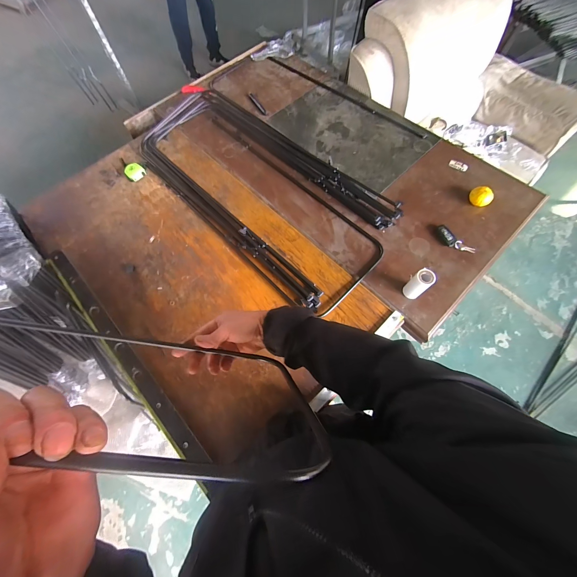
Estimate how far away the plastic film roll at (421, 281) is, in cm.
70.8
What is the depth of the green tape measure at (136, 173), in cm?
95.3
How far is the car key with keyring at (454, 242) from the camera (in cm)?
80.3
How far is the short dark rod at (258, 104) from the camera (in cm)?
109.0
